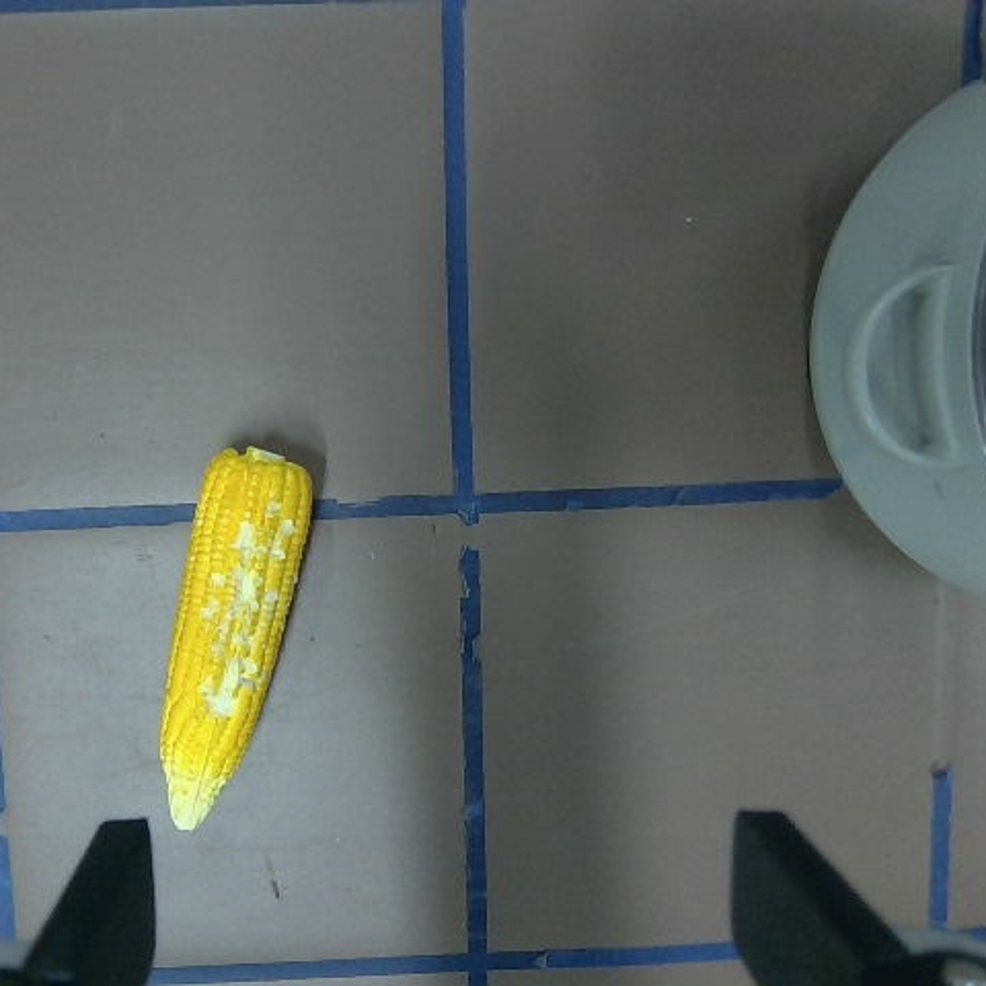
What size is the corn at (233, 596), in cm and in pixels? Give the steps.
Real span ≈ 18.2 cm
Opposite edges: (179, 826), (268, 452)
Span in pixels = √((268 - 179)² + (826 - 452)²) = 384 px
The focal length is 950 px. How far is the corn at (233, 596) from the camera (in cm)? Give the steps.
Depth = focal length × real span / span in pixels = 950 × 18.2 / 384 = 45.0 cm
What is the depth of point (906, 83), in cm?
44.4
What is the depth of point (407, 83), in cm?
44.1
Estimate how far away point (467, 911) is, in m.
0.488
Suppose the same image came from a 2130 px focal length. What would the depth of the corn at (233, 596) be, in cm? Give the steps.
Depth = focal length × real span / span in pixels = 2130 × 18.2 / 384 = 101.0 cm
